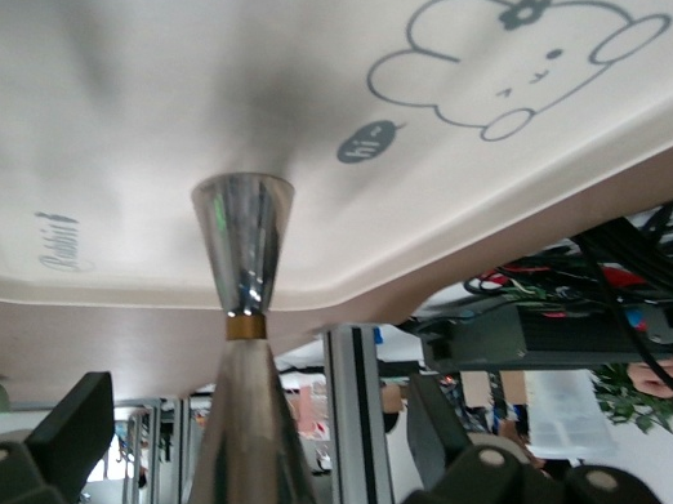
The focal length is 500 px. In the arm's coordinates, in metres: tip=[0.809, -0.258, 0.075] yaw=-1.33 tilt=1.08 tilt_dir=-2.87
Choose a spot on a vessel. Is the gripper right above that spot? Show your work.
Vessel: pixel (241, 222)
Spot straight below the gripper: (256, 322)
Offset right in the picture ≈ -0.003 m
Offset up in the picture ≈ 0.008 m
Picture right, in the arm's axes = (cos(yaw), sin(yaw)) = (cos(-1.33), sin(-1.33)) = (0.238, -0.971)
Picture up, in the arm's axes = (-sin(yaw), cos(yaw)) = (0.971, 0.238)
Move = offset right × picture right + offset up × picture up = -0.003 × (0.238, -0.971) + 0.008 × (0.971, 0.238) = (0.007, 0.005) m
New position = tip + move = (0.809, -0.258) + (0.007, 0.005) = (0.816, -0.253) m
Length of the move = √(0.007² + 0.005²) = 0.009 m
Lined up (within 0.02 m)? 0.009 < 0.02, so yes
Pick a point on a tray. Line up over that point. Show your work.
Tray: pixel (132, 53)
Spot straight below the gripper: (256, 322)
Offset right in the picture ≈ -0.021 m
Offset up in the picture ≈ 0.081 m
Picture right, in the arm's axes = (cos(yaw), sin(yaw)) = (cos(-1.33), sin(-1.33)) = (0.238, -0.971)
Picture up, in the arm's axes = (-sin(yaw), cos(yaw)) = (0.971, 0.238)
Move = offset right × picture right + offset up × picture up = -0.021 × (0.238, -0.971) + 0.081 × (0.971, 0.238) = (0.074, 0.040) m
New position = tip + move = (0.809, -0.258) + (0.074, 0.040) = (0.883, -0.218) m
Length of the move = √(0.074² + 0.040²) = 0.084 m
Lined up before moving (within 0.02 m)? 0.084 ≥ 0.02, so no
